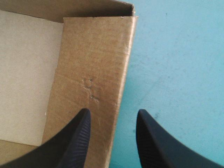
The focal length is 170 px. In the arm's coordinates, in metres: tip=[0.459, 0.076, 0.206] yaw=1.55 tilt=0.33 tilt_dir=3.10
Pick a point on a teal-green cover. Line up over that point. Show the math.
Teal-green cover: pixel (174, 70)
Where the gripper would land: (113, 118)
Gap right in the picture ~ 0.086 m
Gap up in the picture ~ 0.038 m
Picture right, in the arm's axes = (cos(yaw), sin(yaw)) = (cos(1.55), sin(1.55)) = (0.021, 1.000)
Picture up, in the arm's axes = (-sin(yaw), cos(yaw)) = (-1.000, 0.021)
Move = gap right * picture right + gap up * picture up = 0.086 * (0.021, 1.000) + 0.038 * (-1.000, 0.021) = (-0.036, 0.087) m
Goal = tip + move = (0.459, 0.076) + (-0.036, 0.087) = (0.423, 0.163) m
Distance to move = sqrt((-0.036)**2 + 0.087**2) = 0.094 m
Lined up already (within 0.02 m)? 0.094 >= 0.02, so no
